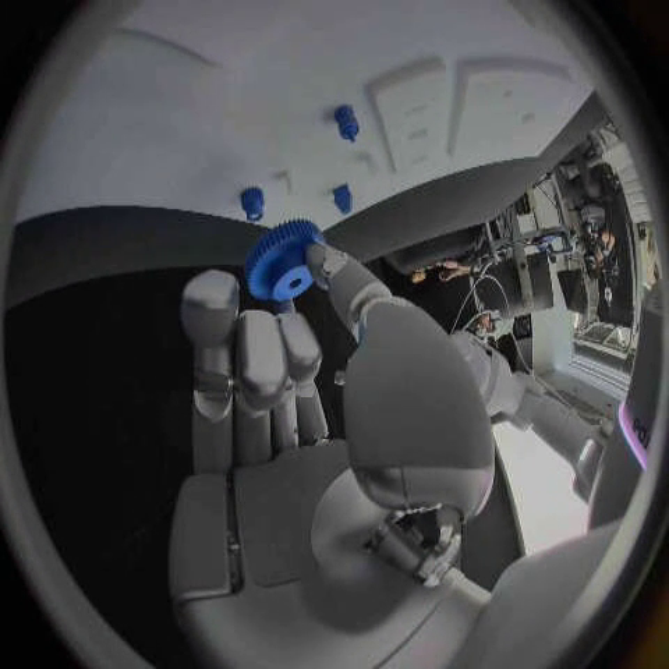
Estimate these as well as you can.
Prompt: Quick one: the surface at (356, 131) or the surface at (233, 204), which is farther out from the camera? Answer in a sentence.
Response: Ranking the surface at (233, 204) and the surface at (356, 131) by depth, the farther comes out as the surface at (233, 204).

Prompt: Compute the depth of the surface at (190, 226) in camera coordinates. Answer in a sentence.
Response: The depth of the surface at (190, 226) is 6.1 inches.

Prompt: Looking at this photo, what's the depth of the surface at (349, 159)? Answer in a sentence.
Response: From the look of it, the surface at (349, 159) is 5.6 inches from the camera.

